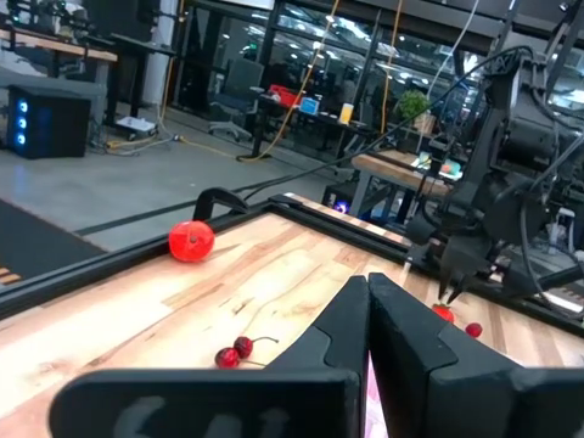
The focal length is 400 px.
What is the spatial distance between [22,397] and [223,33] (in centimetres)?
549.2

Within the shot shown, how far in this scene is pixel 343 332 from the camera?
2.77 inches

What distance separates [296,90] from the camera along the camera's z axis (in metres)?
4.876

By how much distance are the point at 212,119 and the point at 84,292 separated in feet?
17.679

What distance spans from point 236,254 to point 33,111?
10.351ft

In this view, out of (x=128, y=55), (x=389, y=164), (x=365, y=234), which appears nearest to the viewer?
(x=365, y=234)

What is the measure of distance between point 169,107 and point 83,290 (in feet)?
18.366

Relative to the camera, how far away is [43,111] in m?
3.143

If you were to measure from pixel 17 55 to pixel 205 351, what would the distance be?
4.147 metres

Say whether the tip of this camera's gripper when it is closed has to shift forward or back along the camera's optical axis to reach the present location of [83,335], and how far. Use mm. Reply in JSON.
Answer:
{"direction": "forward", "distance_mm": 289}

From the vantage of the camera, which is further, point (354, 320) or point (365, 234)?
point (365, 234)

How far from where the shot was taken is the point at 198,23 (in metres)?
5.266

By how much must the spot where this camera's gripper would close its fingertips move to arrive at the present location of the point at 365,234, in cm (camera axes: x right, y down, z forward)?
(14.9, 1.5, 78.0)

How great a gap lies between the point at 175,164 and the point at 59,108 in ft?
3.662

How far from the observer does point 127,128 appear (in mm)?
4265

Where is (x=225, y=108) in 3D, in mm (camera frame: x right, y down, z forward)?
(-858, -1455, 5315)

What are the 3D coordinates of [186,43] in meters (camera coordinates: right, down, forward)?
(-1.372, -2.321, 5.344)

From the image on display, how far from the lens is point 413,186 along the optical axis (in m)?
2.195

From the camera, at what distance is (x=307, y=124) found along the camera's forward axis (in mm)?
5009

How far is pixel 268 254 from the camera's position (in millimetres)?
684

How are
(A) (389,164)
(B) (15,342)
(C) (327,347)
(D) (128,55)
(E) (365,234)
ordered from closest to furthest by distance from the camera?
(C) (327,347)
(B) (15,342)
(E) (365,234)
(A) (389,164)
(D) (128,55)

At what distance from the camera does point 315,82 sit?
475.9 cm

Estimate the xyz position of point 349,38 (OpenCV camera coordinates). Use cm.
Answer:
(68.4, -211.3, 456.3)

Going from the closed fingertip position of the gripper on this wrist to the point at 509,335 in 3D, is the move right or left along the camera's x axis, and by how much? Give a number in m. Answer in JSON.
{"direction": "right", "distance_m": 0.351}

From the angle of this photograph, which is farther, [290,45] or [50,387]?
[290,45]

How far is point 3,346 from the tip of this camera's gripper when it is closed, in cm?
38.0

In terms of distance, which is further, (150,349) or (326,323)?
(150,349)
